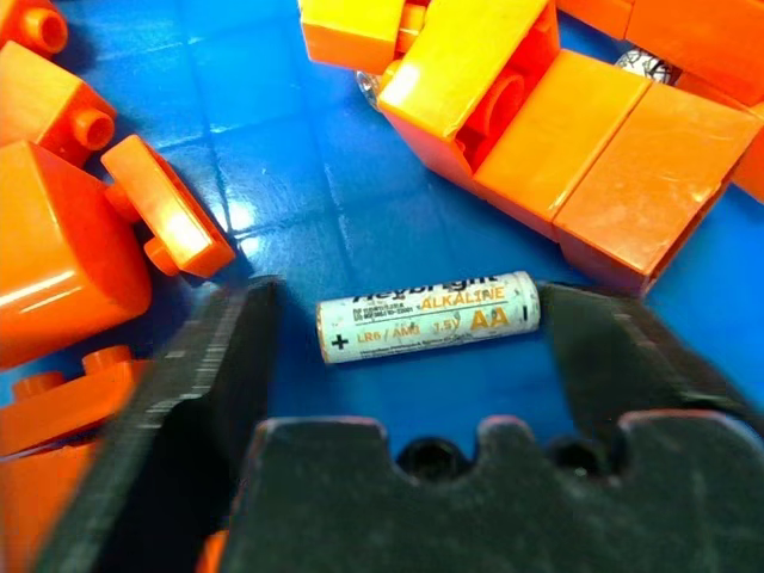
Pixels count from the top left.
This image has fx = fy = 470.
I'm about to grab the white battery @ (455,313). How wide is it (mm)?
It's about 13 millimeters across.

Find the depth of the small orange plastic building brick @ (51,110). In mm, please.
Roughly 99 millimeters.

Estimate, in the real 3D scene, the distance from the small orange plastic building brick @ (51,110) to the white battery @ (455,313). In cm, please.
Best guess: 9.5 centimeters.

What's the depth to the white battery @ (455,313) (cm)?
Approximately 9.5 centimeters.

